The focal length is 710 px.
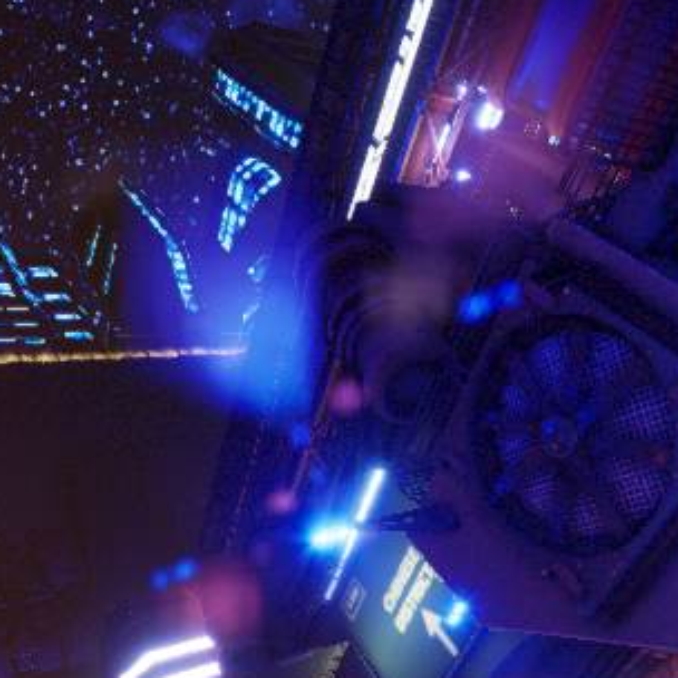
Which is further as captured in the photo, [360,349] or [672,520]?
[360,349]

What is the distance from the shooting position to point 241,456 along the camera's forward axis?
5728 cm

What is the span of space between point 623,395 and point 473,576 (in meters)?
5.31

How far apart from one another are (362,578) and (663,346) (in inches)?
656

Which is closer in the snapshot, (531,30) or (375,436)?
(375,436)

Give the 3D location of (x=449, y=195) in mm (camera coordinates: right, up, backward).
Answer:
(4313, 5375, -29844)

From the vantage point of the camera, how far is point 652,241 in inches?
477

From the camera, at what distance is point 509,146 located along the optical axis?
61.1 metres

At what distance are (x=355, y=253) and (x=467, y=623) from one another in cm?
1167

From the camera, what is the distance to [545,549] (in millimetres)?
11375

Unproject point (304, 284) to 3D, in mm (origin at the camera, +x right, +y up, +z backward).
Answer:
(-1133, 1532, -23234)

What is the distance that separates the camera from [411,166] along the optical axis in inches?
1791

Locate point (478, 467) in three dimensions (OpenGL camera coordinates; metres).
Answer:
(2.48, -2.37, -12.64)

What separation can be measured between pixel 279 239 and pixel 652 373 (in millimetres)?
43265

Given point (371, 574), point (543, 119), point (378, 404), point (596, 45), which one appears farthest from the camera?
point (543, 119)

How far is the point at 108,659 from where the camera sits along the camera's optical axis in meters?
52.4

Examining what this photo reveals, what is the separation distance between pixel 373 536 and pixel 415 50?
3002 centimetres

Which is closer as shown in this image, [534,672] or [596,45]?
[534,672]

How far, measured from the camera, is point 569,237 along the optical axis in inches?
479

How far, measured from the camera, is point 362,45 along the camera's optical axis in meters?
44.1

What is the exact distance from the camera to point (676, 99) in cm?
1132

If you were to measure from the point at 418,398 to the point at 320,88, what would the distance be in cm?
3283

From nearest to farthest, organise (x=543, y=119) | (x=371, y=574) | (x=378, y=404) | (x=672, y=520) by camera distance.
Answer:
(x=672, y=520), (x=378, y=404), (x=371, y=574), (x=543, y=119)
